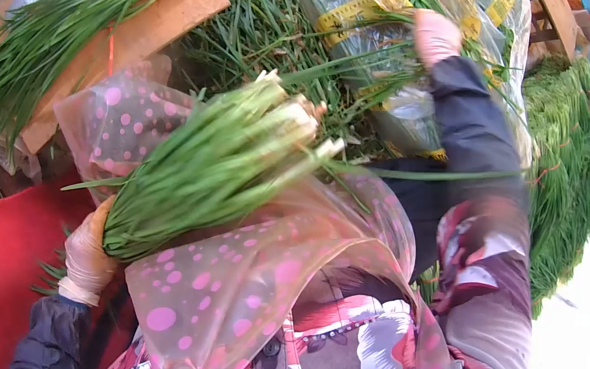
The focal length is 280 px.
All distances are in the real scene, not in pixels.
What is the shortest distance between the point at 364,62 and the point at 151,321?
1.601 ft

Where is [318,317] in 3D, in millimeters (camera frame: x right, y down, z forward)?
(21, 99, 195)

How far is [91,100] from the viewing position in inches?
10.83

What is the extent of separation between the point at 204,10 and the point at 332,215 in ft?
1.203

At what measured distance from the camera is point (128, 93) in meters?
0.289

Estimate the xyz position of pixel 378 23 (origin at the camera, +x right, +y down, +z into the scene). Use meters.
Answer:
(0.164, -0.279, 0.437)

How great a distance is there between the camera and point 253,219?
0.377 m

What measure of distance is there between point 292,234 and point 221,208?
73mm

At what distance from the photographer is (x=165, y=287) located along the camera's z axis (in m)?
0.213

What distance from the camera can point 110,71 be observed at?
355 mm

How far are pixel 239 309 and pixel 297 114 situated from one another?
175mm

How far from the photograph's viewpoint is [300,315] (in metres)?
0.195

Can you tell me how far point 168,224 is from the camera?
26.4cm

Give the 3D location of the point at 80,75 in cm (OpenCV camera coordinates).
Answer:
(-35.0, -17.7, 34.5)

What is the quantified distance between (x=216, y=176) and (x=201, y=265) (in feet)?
0.271

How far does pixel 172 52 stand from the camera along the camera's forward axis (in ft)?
1.891

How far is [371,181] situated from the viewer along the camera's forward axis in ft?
1.695
